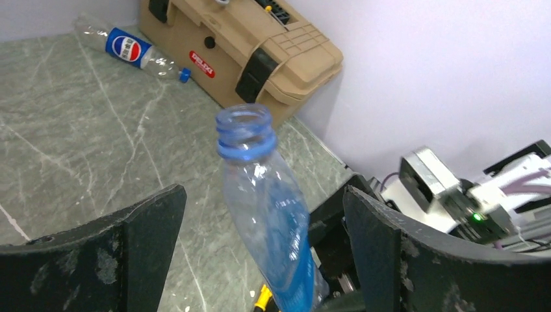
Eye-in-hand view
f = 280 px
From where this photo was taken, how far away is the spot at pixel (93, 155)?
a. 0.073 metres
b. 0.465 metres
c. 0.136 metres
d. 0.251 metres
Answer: b
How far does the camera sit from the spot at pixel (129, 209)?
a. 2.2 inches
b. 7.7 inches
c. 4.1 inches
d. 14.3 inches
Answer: c
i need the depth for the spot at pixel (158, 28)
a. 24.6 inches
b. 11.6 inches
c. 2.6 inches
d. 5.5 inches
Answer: a
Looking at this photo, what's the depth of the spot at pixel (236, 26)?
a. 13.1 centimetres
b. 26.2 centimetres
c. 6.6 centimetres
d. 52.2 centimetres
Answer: d
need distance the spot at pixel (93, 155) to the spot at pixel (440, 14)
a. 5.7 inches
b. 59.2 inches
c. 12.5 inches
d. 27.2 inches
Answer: d
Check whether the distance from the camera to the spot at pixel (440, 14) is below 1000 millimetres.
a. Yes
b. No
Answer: a
